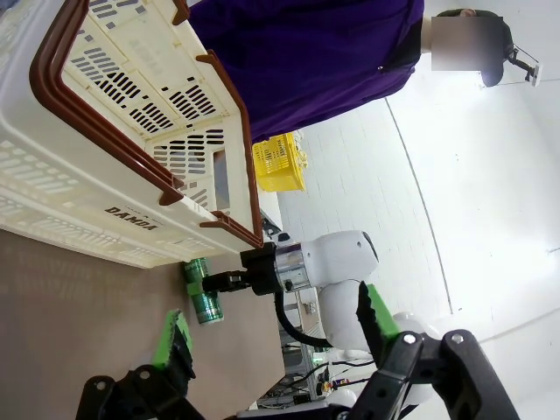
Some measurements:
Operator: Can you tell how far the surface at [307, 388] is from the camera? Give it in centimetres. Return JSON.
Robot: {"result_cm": 249}
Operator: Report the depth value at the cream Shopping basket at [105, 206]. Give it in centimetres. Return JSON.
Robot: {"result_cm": 23}
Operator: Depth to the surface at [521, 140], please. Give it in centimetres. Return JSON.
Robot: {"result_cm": 340}
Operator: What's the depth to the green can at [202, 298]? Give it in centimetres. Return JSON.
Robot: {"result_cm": 56}
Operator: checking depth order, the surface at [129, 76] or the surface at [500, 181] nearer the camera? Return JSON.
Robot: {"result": "surface at [129, 76]"}
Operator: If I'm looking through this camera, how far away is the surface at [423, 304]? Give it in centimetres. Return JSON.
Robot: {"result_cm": 362}
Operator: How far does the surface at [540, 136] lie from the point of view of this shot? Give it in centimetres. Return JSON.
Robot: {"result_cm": 327}
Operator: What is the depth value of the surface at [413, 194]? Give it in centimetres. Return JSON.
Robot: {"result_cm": 393}
